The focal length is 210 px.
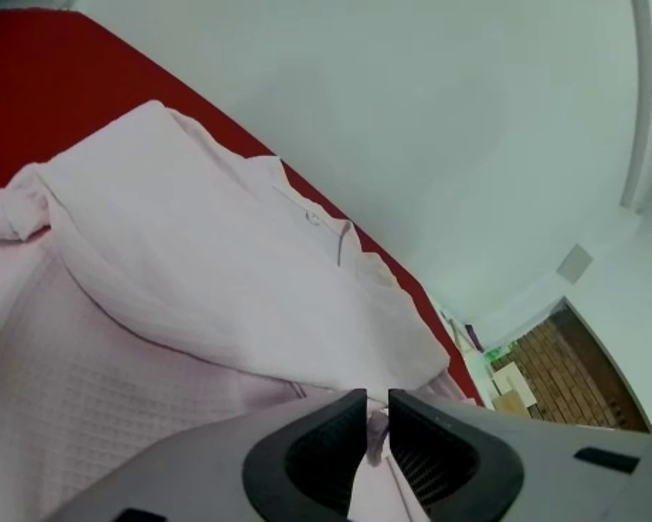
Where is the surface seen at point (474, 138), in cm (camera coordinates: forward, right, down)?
(41.5, 34.3, -31.7)

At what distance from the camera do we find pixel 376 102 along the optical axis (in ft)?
1.220

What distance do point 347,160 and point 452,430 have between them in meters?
0.480

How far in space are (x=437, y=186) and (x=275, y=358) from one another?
0.555 meters

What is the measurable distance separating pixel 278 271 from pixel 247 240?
0.035 metres

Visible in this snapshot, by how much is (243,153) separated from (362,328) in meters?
0.299

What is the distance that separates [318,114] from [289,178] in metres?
0.136

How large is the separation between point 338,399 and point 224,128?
15.71 inches

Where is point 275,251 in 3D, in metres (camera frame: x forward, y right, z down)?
(0.192, -0.044, -0.008)

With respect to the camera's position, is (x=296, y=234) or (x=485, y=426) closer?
(x=485, y=426)

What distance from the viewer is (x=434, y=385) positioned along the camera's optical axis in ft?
0.772

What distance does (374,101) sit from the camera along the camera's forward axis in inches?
14.56

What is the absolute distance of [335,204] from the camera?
19.92 inches

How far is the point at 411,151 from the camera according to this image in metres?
0.438

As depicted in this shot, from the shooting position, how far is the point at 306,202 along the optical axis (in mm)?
357

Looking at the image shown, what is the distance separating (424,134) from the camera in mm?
414

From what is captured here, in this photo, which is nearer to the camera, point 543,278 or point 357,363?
point 357,363

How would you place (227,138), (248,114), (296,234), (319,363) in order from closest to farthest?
(319,363)
(296,234)
(227,138)
(248,114)

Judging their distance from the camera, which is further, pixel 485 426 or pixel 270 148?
pixel 270 148

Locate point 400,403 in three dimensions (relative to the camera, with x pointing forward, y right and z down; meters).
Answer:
(0.083, 0.033, 0.067)

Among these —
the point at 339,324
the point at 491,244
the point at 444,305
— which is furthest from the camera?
the point at 444,305

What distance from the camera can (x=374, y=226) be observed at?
0.558m

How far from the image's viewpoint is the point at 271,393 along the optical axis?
0.102 metres
